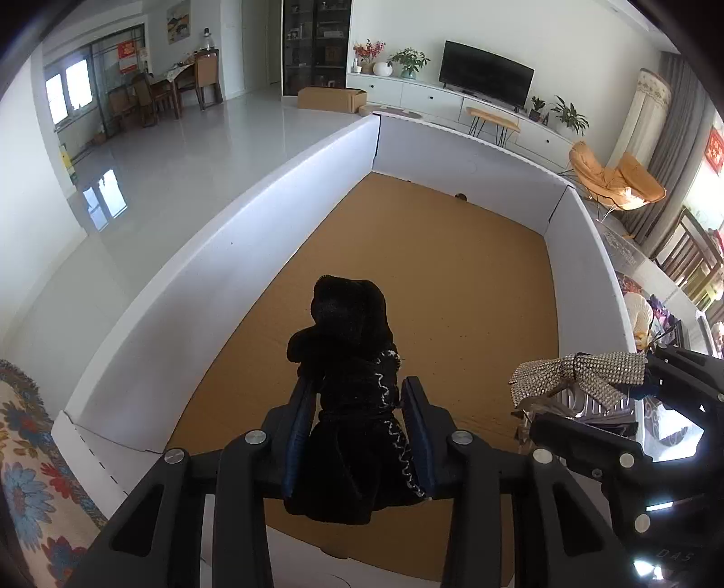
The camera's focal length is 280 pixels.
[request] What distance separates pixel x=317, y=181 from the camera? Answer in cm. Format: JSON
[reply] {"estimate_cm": 26.5}
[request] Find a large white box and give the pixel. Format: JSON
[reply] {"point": [217, 253]}
